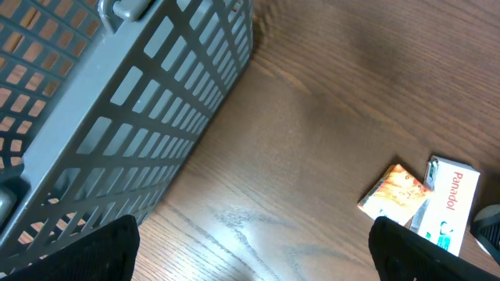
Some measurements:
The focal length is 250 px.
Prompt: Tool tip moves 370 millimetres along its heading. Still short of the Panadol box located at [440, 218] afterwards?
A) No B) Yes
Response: A

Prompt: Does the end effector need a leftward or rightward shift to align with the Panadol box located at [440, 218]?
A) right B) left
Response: A

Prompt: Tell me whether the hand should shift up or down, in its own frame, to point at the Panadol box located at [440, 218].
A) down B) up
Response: A

